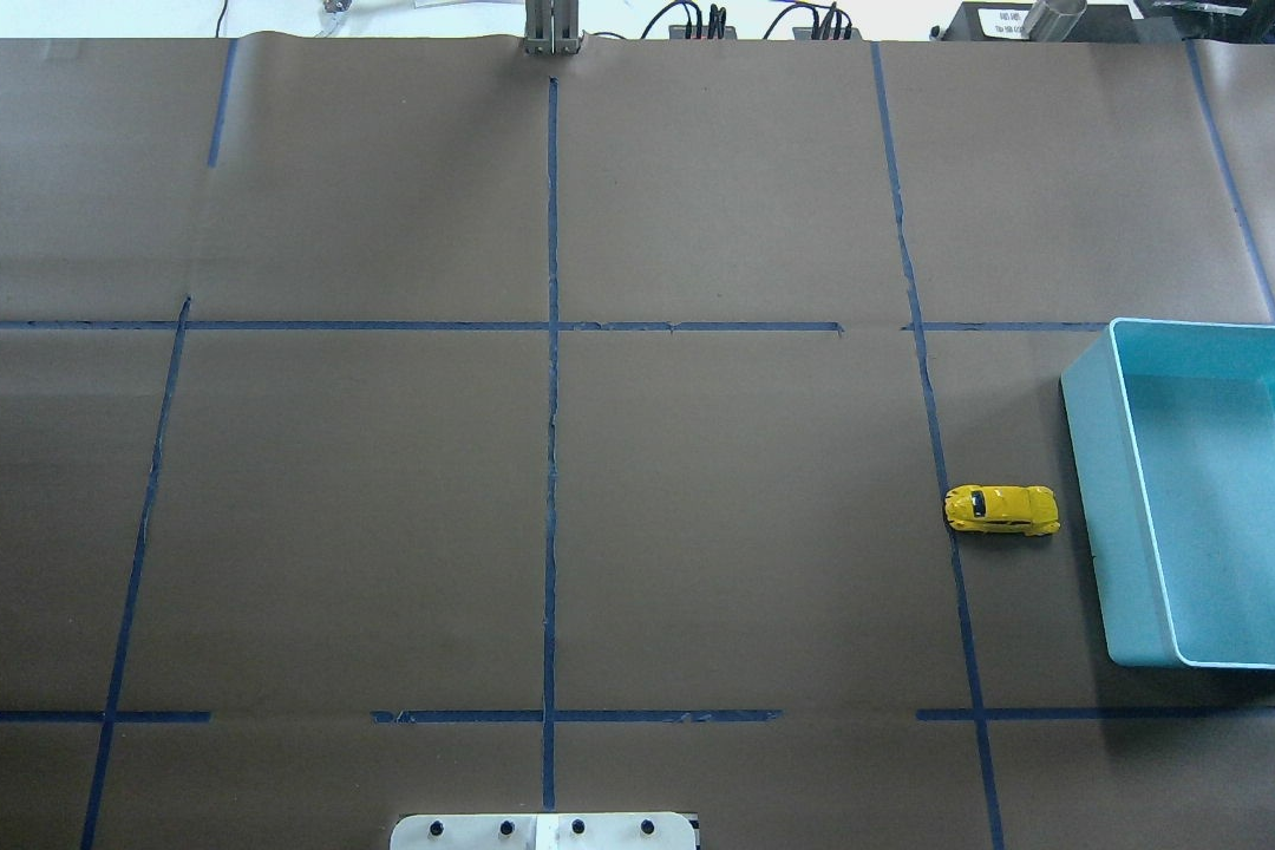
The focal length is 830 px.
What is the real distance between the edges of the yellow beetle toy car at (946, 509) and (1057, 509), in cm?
10.9
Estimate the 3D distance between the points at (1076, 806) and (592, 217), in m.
0.75
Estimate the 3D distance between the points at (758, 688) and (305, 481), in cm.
48.5
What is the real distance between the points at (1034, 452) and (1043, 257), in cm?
23.9
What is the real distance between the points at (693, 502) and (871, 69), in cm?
61.0
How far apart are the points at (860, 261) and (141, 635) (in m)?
0.84
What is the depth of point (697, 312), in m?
0.90
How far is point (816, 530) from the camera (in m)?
0.82
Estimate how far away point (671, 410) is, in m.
0.86
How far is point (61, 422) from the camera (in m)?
0.86
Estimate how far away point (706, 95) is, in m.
1.02
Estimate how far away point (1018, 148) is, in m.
0.98
